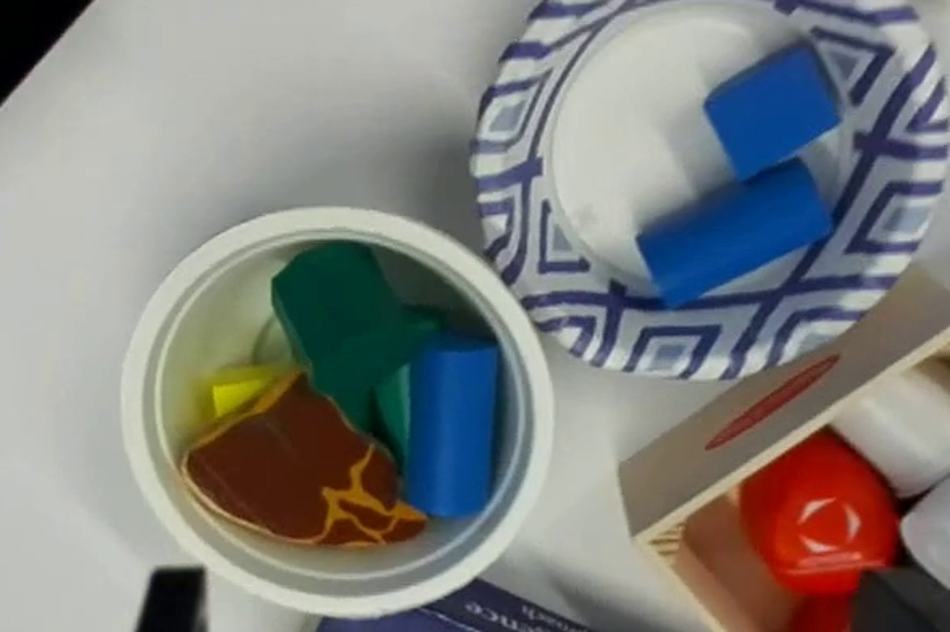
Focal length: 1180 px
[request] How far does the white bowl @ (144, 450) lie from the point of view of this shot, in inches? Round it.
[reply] Close to 17 in.
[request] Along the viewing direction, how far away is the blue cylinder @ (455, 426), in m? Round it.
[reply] Looks like 0.44 m.
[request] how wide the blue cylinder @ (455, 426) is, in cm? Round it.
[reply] 3 cm or so.
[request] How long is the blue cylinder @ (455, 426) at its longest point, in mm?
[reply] Around 70 mm, longest side.
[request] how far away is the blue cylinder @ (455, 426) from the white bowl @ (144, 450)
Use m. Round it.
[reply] ~0.12 m
